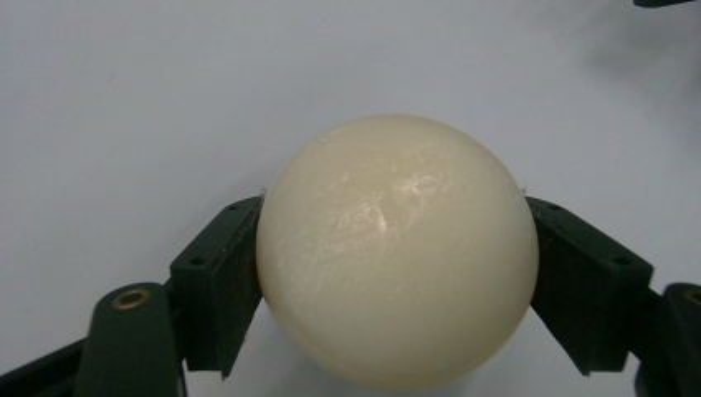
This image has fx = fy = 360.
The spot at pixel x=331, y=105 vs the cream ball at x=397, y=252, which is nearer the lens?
The cream ball at x=397, y=252
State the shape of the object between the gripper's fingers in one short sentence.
The object is round, like a ball.
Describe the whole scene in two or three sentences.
A smooth, cream-coloured ball sits between the two dark fingers of a gripper. Light glints off scuffed-looking marks on its upper surface. The background is a plain, pale grey surface with a few soft shadows.
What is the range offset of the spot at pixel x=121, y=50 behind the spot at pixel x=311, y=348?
0.123m
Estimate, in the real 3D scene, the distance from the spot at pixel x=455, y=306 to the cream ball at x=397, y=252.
0.015m
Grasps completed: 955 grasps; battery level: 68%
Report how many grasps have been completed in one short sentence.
955 grasps have been completed.
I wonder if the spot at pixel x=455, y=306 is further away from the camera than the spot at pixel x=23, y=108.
No
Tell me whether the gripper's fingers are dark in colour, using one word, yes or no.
Yes
